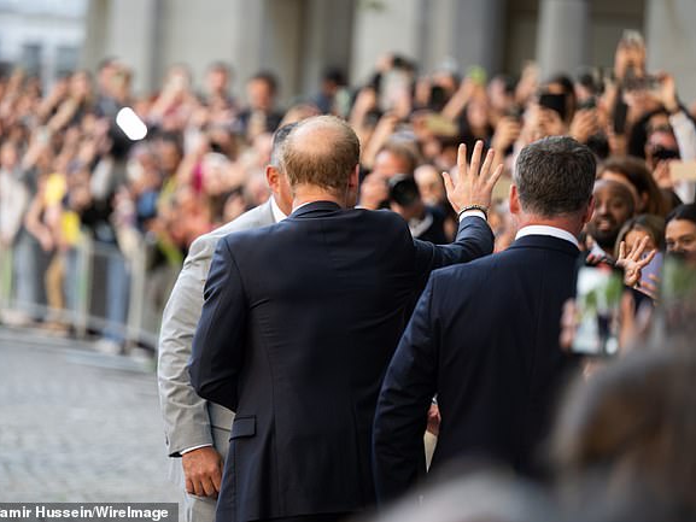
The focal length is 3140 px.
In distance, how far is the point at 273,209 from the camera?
11.4 m

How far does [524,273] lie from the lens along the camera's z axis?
8820 mm

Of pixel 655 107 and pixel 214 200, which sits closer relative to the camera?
pixel 655 107

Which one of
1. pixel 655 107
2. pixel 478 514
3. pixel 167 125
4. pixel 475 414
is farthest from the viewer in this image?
pixel 167 125

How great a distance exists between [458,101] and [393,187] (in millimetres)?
11823

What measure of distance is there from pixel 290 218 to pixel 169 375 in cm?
114

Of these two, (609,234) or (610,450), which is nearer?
(610,450)

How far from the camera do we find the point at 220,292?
32.8ft

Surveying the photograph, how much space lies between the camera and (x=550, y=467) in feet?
13.0

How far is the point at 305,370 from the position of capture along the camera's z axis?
32.2ft

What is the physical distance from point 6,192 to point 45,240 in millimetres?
2730

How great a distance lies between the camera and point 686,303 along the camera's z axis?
554 centimetres

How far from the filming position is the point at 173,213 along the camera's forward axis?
2931 cm

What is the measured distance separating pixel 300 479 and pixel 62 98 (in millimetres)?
30400

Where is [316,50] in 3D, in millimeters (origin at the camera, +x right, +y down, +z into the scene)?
(-569, -3832, 57032)

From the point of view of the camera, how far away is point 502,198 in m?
15.8

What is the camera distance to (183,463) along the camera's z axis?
10.9m

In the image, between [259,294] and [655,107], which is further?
[655,107]

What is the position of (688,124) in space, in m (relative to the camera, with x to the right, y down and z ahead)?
(2.04, -0.82, 18.79)

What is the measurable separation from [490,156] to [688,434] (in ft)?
23.5

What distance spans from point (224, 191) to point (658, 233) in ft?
44.9

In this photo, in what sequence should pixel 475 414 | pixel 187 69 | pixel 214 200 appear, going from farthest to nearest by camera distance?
pixel 187 69 → pixel 214 200 → pixel 475 414

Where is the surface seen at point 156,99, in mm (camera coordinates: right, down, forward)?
(-2293, -1932, 37566)
